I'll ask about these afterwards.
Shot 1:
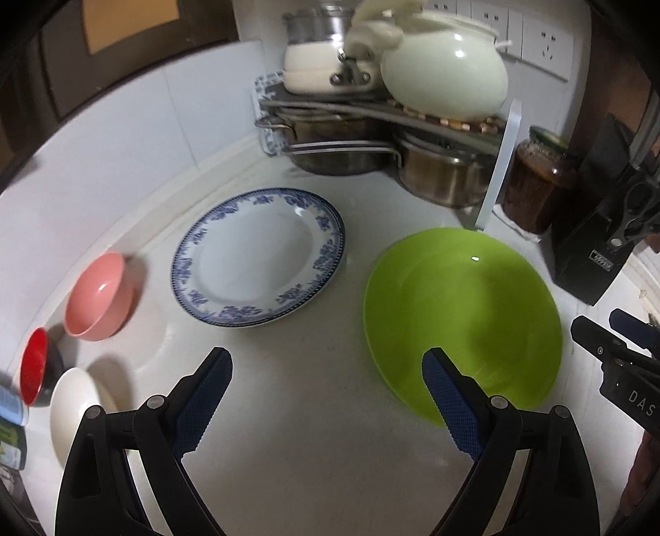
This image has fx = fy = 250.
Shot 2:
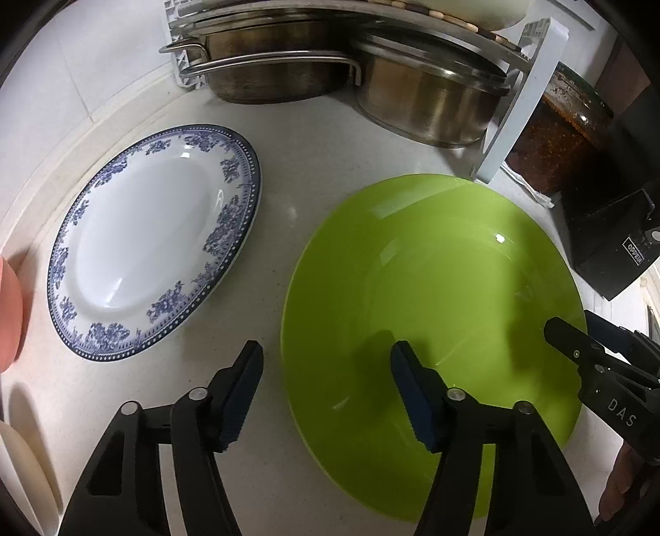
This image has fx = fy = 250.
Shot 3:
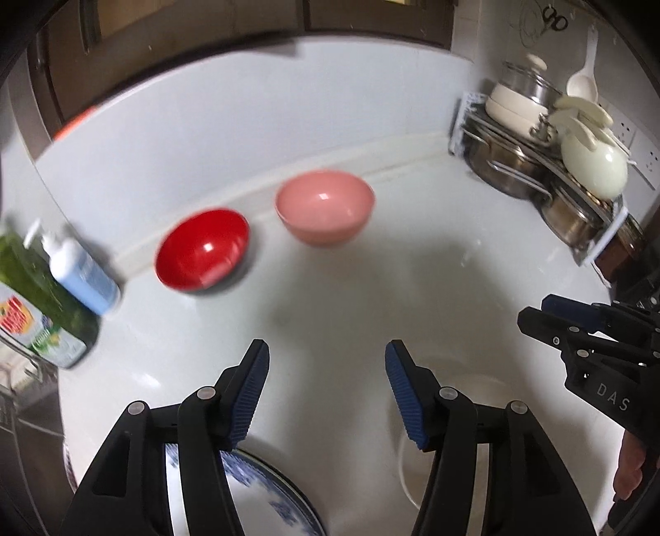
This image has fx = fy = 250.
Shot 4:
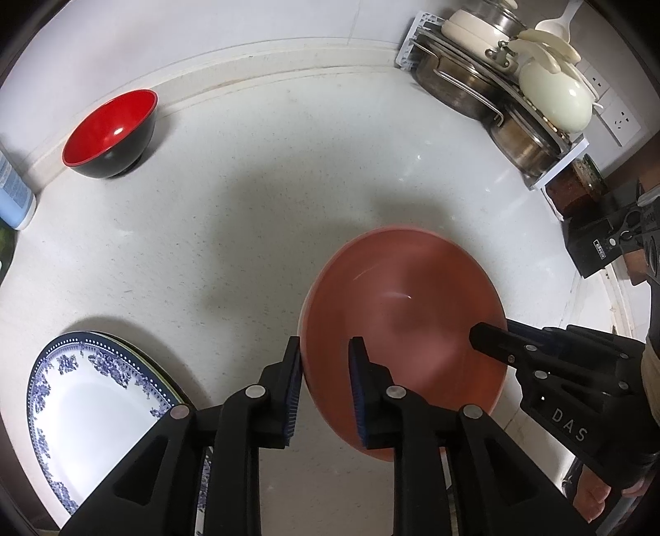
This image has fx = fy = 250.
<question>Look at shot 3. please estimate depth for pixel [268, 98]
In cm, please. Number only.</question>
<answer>24.8</answer>
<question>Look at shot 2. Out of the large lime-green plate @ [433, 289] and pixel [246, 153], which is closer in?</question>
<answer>large lime-green plate @ [433, 289]</answer>
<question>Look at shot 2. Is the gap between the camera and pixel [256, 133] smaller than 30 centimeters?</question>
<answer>Yes.</answer>
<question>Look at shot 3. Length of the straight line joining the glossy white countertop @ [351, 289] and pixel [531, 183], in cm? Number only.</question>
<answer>39.4</answer>
